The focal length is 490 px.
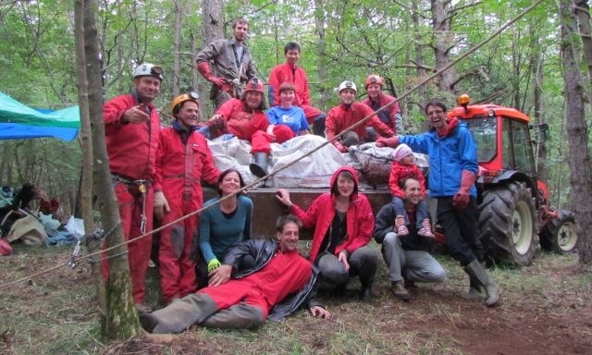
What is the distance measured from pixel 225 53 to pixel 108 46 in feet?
30.0

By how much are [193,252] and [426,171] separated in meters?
2.52

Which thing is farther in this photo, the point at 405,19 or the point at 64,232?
the point at 405,19

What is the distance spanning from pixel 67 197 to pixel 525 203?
15400mm

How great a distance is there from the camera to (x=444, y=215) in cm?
450

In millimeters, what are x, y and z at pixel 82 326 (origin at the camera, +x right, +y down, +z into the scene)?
(-1459, 1022, 3379)

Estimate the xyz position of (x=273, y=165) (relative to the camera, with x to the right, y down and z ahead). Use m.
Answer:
(-0.21, -0.11, 4.61)

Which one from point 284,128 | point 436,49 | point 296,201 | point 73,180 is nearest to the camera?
point 296,201

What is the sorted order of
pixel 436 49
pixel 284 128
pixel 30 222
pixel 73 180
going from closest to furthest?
pixel 284 128 < pixel 30 222 < pixel 436 49 < pixel 73 180

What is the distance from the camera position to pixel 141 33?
566 inches

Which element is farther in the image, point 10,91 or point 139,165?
point 10,91

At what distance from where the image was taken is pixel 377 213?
4758 millimetres

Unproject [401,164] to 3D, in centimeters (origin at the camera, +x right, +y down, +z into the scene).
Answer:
(100, -13, 465)

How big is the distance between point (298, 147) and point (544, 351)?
261 cm

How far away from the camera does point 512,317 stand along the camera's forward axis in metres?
4.06

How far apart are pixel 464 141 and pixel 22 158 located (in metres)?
14.0

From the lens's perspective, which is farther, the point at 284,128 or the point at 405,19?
the point at 405,19

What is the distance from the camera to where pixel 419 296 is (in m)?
4.56

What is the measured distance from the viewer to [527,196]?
20.7 feet

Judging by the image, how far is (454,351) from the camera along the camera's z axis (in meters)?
3.16

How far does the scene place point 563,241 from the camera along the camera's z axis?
27.6ft

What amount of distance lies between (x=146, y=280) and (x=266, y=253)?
160 centimetres

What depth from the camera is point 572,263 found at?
258 inches
